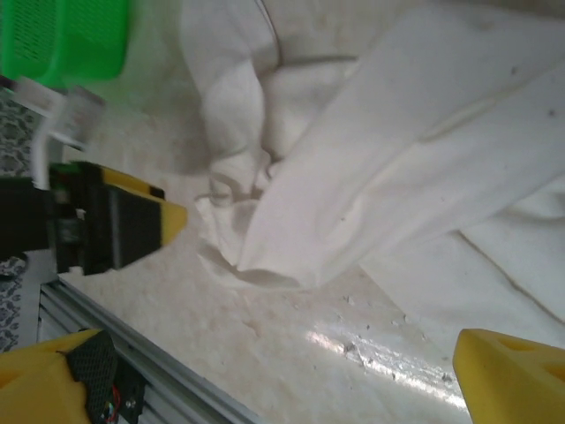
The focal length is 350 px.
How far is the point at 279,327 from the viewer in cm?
32.4

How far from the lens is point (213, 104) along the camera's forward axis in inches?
12.69

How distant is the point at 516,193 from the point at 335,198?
111mm

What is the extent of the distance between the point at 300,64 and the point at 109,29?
0.33 metres

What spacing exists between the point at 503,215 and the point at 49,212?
285mm

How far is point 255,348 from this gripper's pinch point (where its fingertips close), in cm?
26.8

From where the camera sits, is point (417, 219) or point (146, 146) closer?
point (417, 219)

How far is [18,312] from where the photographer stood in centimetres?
69.5

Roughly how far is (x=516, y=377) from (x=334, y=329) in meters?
0.23

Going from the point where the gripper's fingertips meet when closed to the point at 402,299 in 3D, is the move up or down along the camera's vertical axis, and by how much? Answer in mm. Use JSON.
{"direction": "down", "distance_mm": 24}

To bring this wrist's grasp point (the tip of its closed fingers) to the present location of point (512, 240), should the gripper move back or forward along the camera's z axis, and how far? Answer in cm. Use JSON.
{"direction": "forward", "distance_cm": 8.7}

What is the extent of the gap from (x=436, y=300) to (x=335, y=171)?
108 millimetres

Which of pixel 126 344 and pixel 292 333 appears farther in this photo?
pixel 126 344

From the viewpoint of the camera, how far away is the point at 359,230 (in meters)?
0.25

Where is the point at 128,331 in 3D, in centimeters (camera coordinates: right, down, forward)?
(-22.3, 16.8, 49.9)

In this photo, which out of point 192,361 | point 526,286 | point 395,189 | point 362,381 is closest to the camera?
point 526,286

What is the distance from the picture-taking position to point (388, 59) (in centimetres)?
20.3

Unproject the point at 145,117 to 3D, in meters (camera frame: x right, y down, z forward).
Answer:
(-0.189, -0.134, 0.475)

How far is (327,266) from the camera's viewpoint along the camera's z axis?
289 millimetres

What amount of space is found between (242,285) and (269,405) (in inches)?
4.70

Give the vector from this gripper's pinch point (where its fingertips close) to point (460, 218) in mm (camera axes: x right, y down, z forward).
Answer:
(98, -34, 98)

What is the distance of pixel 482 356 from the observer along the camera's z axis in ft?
0.27

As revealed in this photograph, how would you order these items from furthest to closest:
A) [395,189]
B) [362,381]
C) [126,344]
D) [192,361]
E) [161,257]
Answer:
[126,344]
[161,257]
[192,361]
[362,381]
[395,189]

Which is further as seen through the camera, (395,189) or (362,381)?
(362,381)

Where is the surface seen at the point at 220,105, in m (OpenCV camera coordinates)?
(-0.057, -0.100, 0.316)

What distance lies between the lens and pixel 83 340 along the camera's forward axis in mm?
83

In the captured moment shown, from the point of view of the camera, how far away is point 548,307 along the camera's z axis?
172 millimetres
